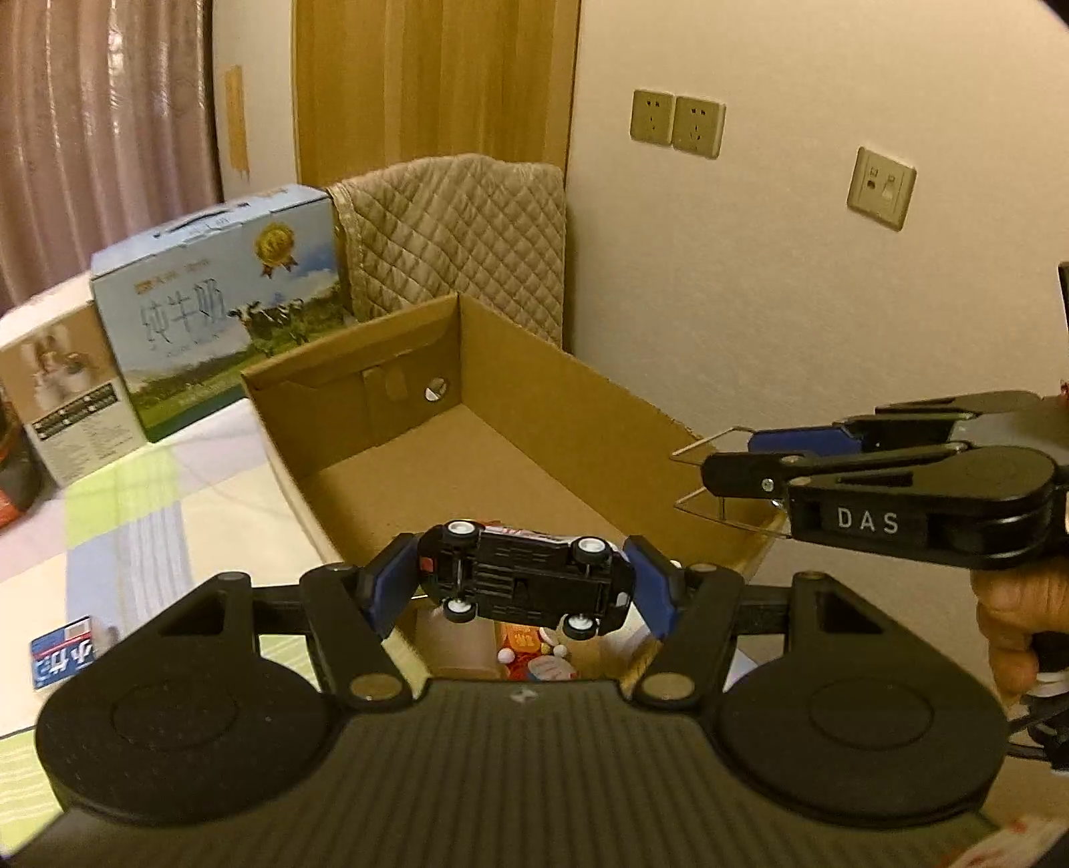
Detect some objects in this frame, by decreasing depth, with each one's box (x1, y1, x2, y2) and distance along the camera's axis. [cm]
1. beige quilted cloth: [328, 154, 565, 346]; 73.8 cm
2. wall socket: [630, 90, 673, 146]; 66.9 cm
3. wall socket: [671, 96, 726, 159]; 62.2 cm
4. wooden door: [293, 0, 580, 186]; 54.1 cm
5. open cardboard box: [244, 296, 769, 690]; 47.9 cm
6. wall socket: [848, 147, 917, 231]; 45.4 cm
7. blue milk carton box: [92, 185, 351, 441]; 40.2 cm

